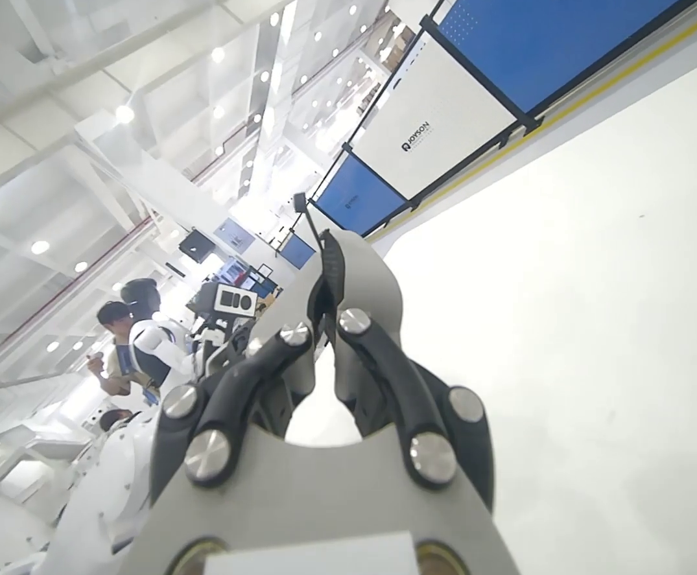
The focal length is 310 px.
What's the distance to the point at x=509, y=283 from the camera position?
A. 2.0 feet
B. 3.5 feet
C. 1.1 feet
C
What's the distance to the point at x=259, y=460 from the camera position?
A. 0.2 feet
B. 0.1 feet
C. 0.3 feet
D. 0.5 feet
A
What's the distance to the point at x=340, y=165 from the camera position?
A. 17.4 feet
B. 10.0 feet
B
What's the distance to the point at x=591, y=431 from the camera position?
0.7 feet
